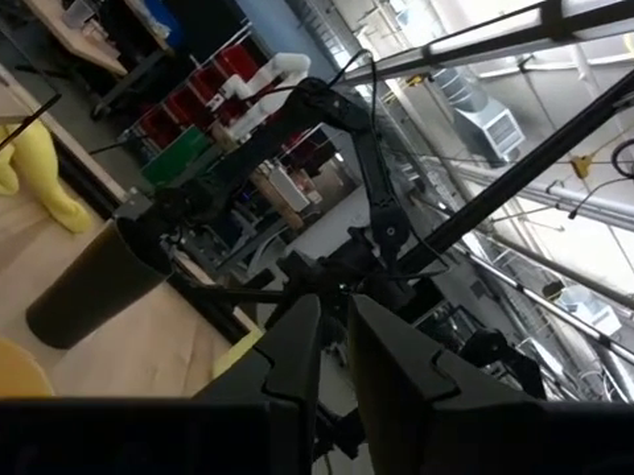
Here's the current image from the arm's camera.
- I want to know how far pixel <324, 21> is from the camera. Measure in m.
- 3.90m
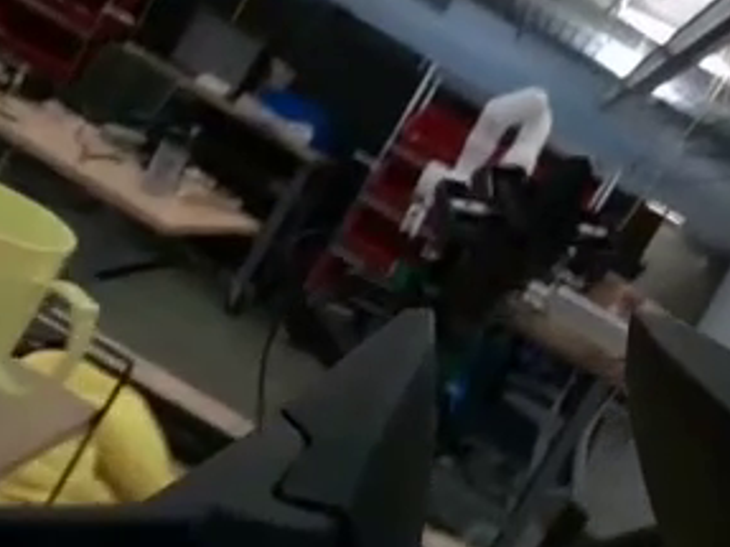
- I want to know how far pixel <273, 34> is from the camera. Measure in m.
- 3.94m
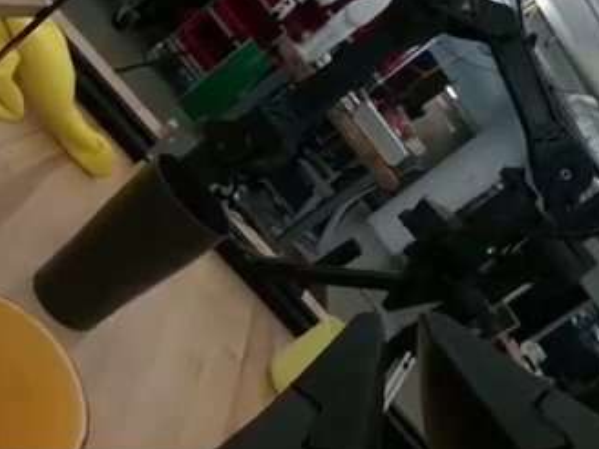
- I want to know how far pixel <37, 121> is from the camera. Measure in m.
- 0.59m
